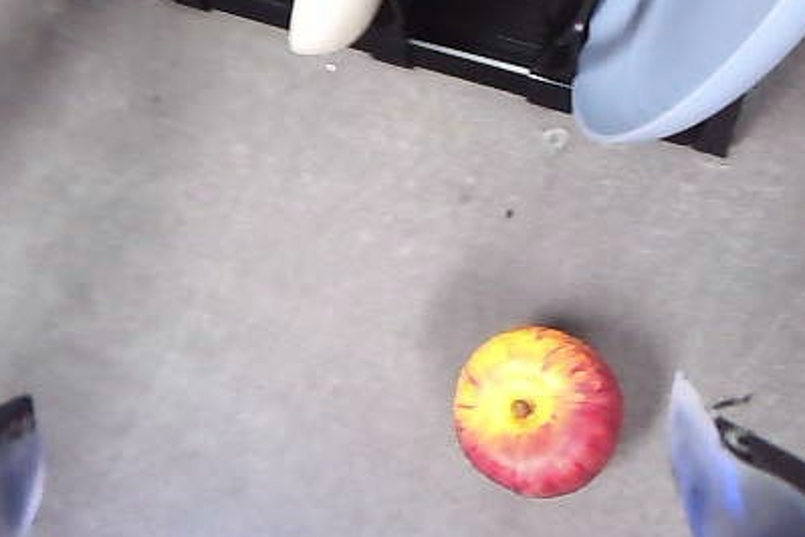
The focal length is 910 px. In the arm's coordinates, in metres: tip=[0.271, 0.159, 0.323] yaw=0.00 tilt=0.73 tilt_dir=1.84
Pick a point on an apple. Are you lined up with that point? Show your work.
Apple: pixel (535, 408)
Spot straight below the gripper: (514, 514)
Offset right in the picture ≈ 0.014 m
Offset up in the picture ≈ 0.039 m
Picture right, in the arm's axes = (cos(yaw), sin(yaw)) = (cos(0.00), sin(0.00)) = (1.000, 0.000)
Picture up, in the arm's axes = (-sin(yaw), cos(yaw)) = (0.000, 1.000)
Move = offset right × picture right + offset up × picture up = 0.014 × (1.000, 0.000) + 0.039 × (0.000, 1.000) = (0.014, 0.039) m
Target = tip + move = (0.271, 0.159) + (0.014, 0.039) = (0.285, 0.198) m
Length of the move = √(0.014² + 0.039²) = 0.041 m
Lined up (within 0.02 m)? 0.041 ≥ 0.02, so no
